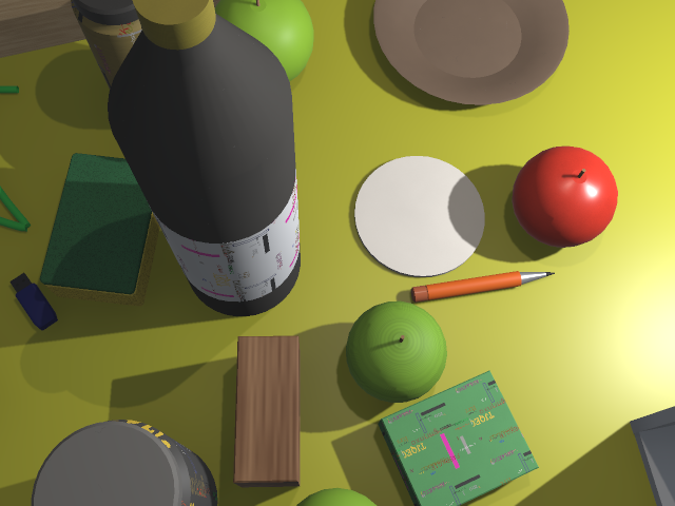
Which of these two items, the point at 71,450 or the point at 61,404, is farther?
the point at 61,404

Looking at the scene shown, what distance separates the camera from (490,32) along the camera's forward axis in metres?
0.656

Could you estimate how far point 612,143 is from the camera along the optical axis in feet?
2.055

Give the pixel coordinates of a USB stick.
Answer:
(34, 303)

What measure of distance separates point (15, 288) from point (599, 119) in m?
0.484

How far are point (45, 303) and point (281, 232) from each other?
21.4cm

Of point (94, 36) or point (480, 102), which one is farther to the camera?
point (480, 102)

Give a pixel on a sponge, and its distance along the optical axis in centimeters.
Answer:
(101,234), 54.7 centimeters

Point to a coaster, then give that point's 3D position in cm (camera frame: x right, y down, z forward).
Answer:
(419, 216), at (6.4, -2.9, 59.5)

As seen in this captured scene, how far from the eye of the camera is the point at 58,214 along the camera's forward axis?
55.1 centimetres

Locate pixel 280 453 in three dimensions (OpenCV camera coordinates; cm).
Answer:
(-3.6, 12.7, 47.7)

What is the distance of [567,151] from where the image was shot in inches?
21.67

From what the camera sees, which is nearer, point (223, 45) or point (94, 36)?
point (223, 45)

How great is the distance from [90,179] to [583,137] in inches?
15.55

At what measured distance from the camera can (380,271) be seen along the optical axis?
58.3 centimetres

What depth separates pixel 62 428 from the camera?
53.6 cm

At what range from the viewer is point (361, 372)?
50.7 centimetres

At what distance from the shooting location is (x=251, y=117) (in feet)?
1.113

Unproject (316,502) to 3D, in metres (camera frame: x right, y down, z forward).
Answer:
(-0.013, 0.155, 0.472)

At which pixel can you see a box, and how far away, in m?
[457,444], 0.512 m

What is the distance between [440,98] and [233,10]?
0.185m
